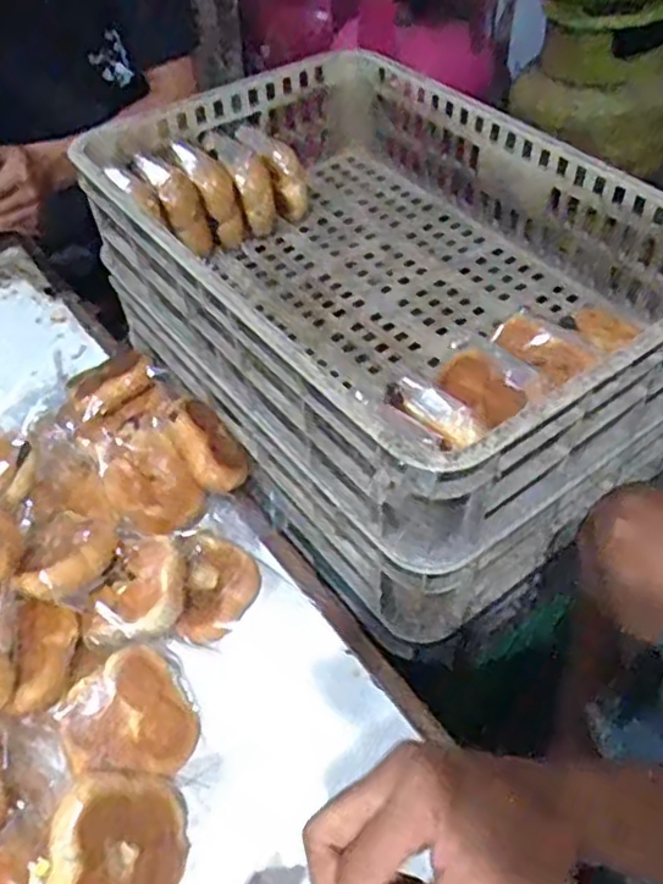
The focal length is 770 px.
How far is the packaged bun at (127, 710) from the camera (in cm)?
68.0
